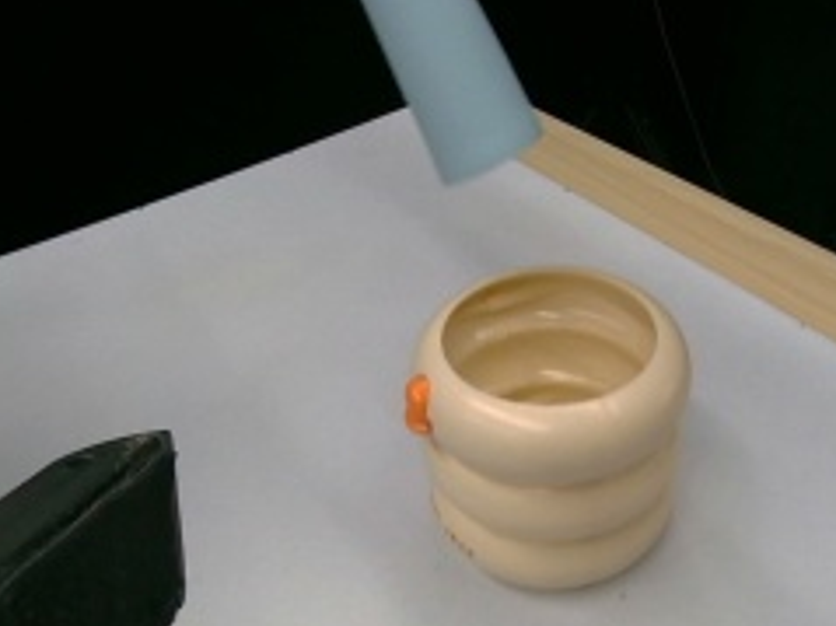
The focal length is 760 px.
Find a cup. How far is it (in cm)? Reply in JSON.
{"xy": [557, 421], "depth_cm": 24.7}
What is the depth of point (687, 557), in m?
0.318
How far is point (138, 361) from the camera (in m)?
0.440
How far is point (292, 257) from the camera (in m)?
0.508
